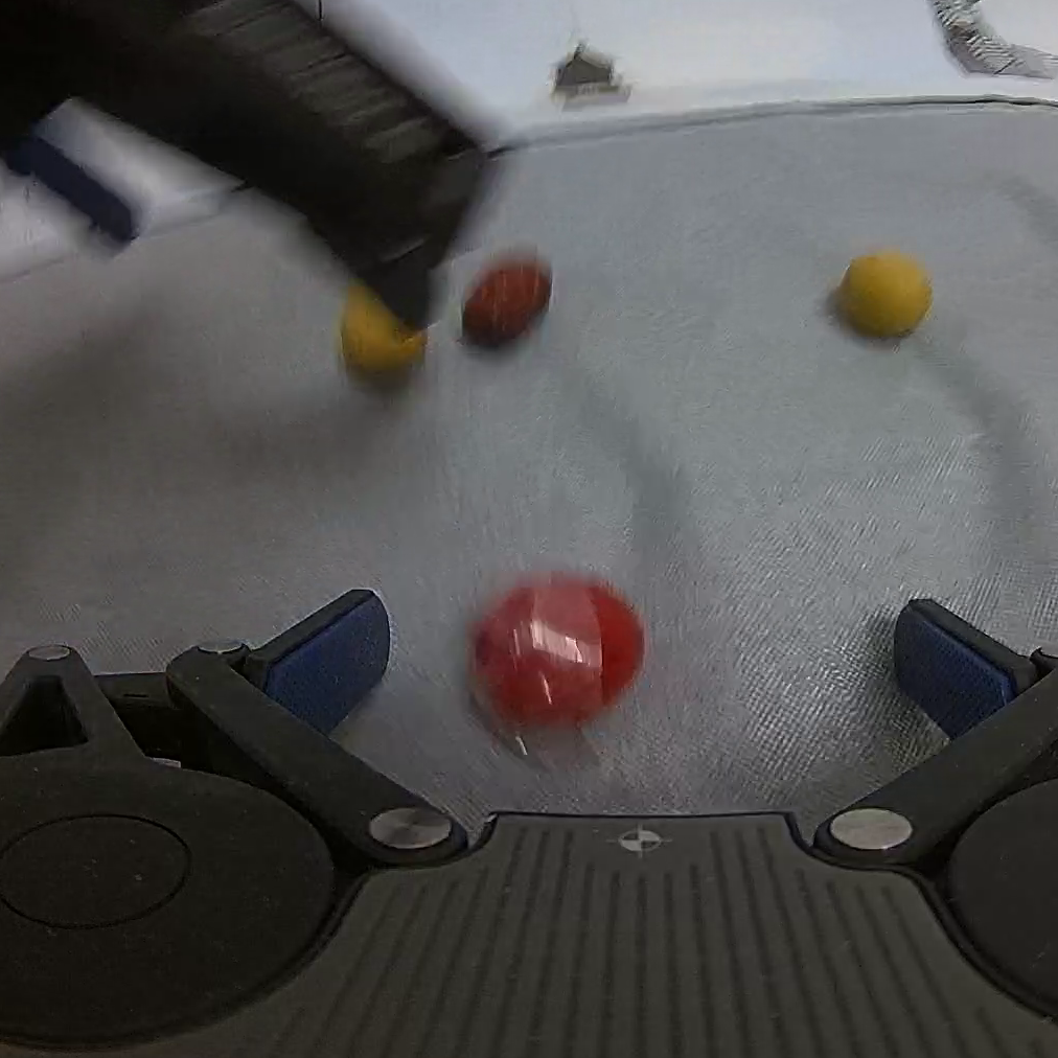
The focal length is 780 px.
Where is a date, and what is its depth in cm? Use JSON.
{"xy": [505, 301], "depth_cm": 22.2}
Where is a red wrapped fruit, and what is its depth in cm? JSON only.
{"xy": [558, 650], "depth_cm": 13.4}
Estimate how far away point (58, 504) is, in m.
0.183
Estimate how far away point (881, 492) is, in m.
0.177
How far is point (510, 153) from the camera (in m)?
0.317
